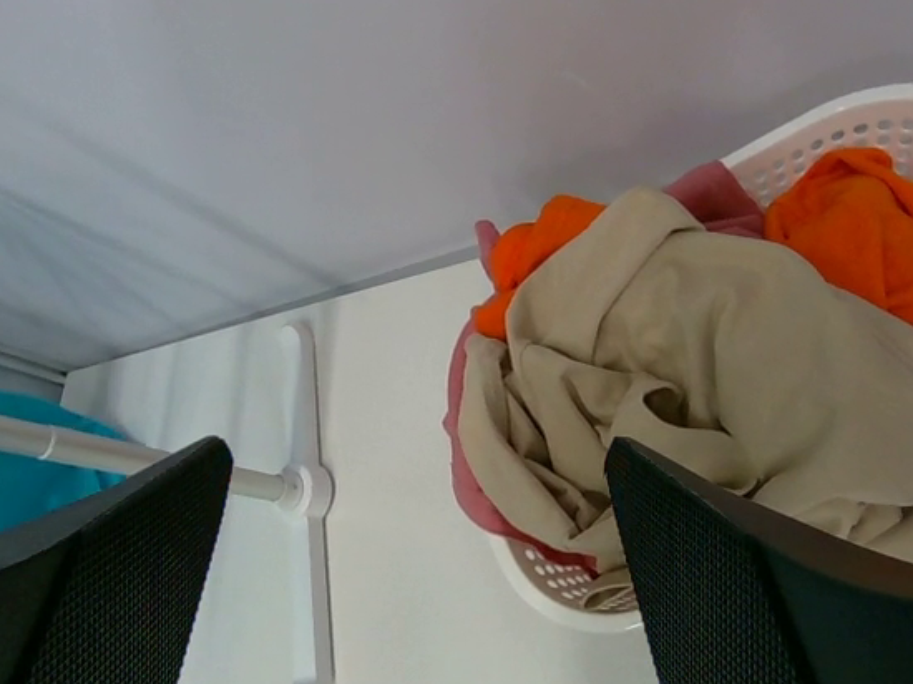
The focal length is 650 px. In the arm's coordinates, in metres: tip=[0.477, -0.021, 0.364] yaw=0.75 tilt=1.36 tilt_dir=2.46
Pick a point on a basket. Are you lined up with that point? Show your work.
Basket: pixel (867, 122)
Going straight down, the gripper lands at: (723, 580)
Offset right in the image: about 0.141 m
Offset up in the image: about 0.239 m
Image right, in the arm's axes = (cos(yaw), sin(yaw)) = (cos(0.75), sin(0.75)) = (0.732, 0.682)
Image up, in the arm's axes = (-sin(yaw), cos(yaw)) = (-0.682, 0.732)
Move = offset right * image right + offset up * image up = 0.141 * (0.732, 0.682) + 0.239 * (-0.682, 0.732) = (-0.060, 0.271) m
Target = tip + move = (0.477, -0.021) + (-0.060, 0.271) = (0.417, 0.250) m
Distance to move = sqrt((-0.060)^2 + 0.271^2) = 0.278 m
Lined up (within 0.02 m)? 0.278 >= 0.02, so no
